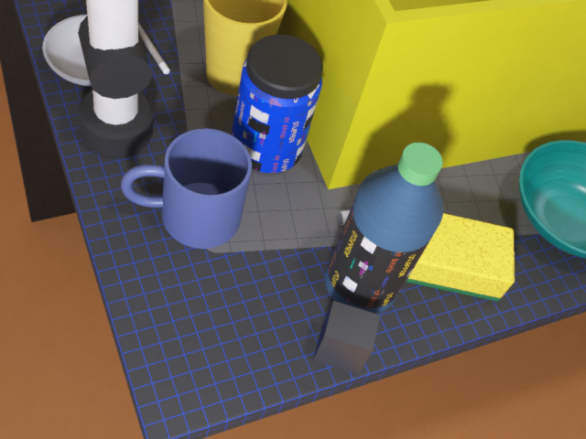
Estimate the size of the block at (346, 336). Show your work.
Physical size ≈ 4.5 cm
Edges: (320, 329), (373, 345)
Size in pixels = √((373 - 320)² + (345 - 329)²) = 55 px
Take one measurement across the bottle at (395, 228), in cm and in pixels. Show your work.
Physical size ≈ 6.6 cm
Edges: (351, 210), (428, 242)
Size in pixels = √((428 - 351)² + (242 - 210)²) = 83 px
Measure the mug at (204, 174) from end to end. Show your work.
Physical size ≈ 10.2 cm
Edges: (163, 223), (235, 139)
Size in pixels = √((235 - 163)² + (223 - 139)²) = 111 px
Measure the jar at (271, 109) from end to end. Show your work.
Physical size ≈ 13.4 cm
Edges: (255, 169), (293, 36)
Size in pixels = √((293 - 255)² + (169 - 36)²) = 138 px
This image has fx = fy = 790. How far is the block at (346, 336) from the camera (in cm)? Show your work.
Depth = focal length · physical size / size in pixels = 790 · 4.5 / 55 = 64.6 cm
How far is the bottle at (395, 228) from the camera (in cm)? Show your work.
Depth = focal length · physical size / size in pixels = 790 · 6.6 / 83 = 62.8 cm
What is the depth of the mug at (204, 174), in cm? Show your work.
Depth = focal length · physical size / size in pixels = 790 · 10.2 / 111 = 72.6 cm
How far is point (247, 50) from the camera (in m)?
0.769
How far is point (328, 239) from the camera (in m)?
0.753
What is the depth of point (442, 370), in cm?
169.2
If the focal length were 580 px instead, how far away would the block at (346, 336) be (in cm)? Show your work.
Depth = focal length · physical size / size in pixels = 580 · 4.5 / 55 = 47.5 cm
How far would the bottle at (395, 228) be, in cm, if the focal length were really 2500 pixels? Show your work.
Depth = focal length · physical size / size in pixels = 2500 · 6.6 / 83 = 198.8 cm
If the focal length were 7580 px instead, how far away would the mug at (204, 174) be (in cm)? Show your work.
Depth = focal length · physical size / size in pixels = 7580 · 10.2 / 111 = 696.5 cm
